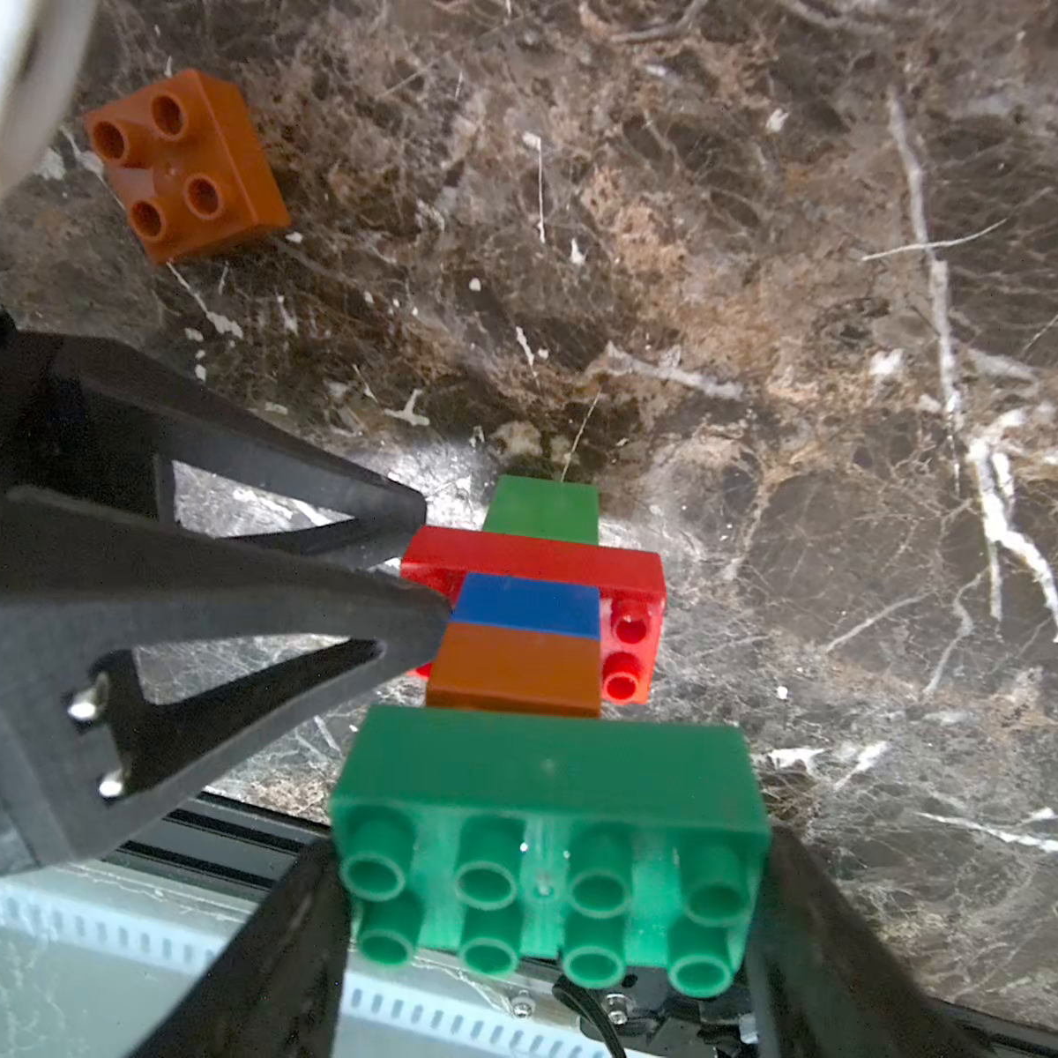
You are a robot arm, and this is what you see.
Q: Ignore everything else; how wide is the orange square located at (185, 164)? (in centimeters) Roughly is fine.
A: 4 cm, roughly.
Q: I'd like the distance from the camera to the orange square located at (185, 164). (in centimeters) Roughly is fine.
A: I'd say 14 cm.
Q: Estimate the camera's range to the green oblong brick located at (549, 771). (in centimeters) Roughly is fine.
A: Depth: 9 cm.
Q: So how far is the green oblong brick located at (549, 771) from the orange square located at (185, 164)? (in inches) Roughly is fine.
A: Close to 6 in.
